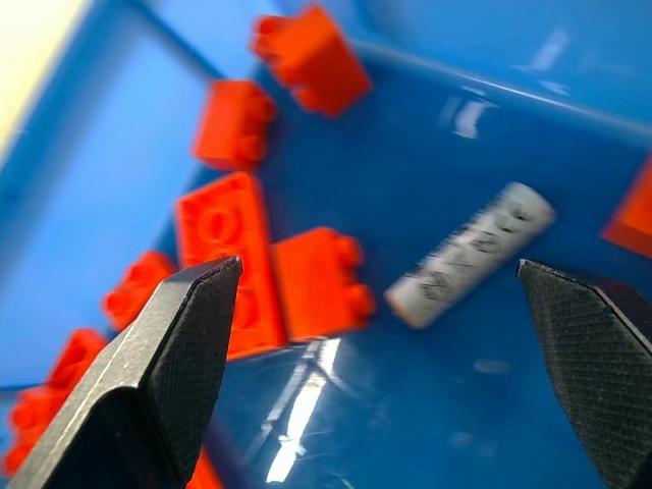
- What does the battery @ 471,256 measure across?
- 1.5 centimetres
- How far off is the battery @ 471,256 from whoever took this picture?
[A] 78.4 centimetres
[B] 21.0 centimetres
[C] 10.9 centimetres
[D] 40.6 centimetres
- C
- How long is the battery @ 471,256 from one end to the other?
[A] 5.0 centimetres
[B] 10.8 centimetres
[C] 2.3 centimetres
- A
